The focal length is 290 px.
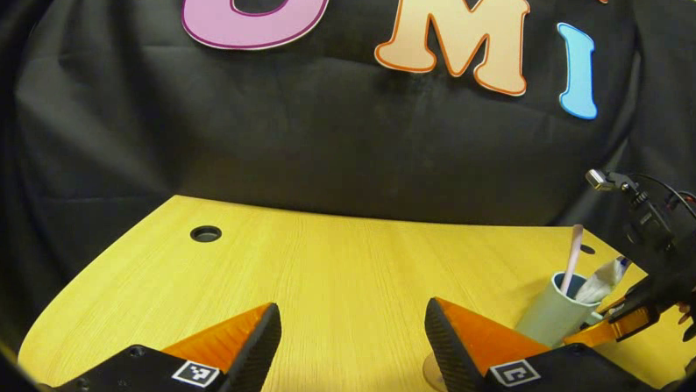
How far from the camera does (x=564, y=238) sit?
0.598m

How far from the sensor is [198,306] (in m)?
0.273

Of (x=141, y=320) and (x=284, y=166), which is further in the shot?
(x=284, y=166)

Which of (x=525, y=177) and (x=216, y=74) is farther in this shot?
(x=525, y=177)

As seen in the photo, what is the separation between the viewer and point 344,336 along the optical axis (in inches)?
10.85

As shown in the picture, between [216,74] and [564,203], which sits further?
[564,203]

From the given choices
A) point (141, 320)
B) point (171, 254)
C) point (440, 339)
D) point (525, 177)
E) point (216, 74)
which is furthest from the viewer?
point (525, 177)

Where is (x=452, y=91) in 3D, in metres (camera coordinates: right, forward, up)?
(0.200, 0.478, 0.227)

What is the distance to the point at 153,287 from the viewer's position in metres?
0.279

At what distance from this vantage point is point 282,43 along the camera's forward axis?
0.406m

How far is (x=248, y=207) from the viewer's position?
555mm

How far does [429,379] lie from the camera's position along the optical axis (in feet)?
0.720

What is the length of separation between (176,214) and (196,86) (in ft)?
0.896

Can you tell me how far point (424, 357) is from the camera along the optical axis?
0.827ft

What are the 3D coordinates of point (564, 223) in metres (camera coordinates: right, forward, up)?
(0.649, 0.660, -0.098)

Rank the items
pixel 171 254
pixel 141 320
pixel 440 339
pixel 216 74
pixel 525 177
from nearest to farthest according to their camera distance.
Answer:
pixel 440 339
pixel 141 320
pixel 171 254
pixel 216 74
pixel 525 177

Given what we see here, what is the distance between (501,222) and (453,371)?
638 millimetres

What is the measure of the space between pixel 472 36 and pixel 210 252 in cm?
64.1

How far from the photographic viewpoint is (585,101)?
506 millimetres

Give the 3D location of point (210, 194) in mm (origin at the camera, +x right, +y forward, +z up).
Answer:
(-283, 530, 3)

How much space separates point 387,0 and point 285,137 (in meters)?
0.350

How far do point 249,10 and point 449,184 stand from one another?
55.5 cm

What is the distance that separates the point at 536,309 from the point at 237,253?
42.8 centimetres
